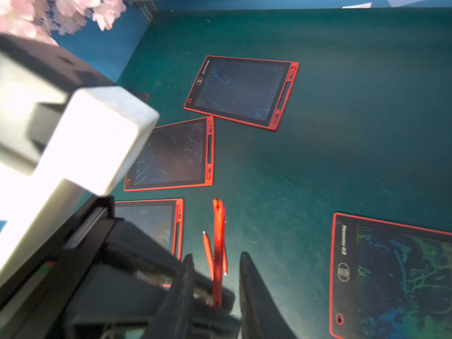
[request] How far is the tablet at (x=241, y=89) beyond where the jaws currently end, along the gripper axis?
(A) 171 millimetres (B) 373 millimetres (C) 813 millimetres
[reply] B
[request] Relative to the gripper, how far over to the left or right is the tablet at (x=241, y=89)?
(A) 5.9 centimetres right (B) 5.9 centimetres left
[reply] A
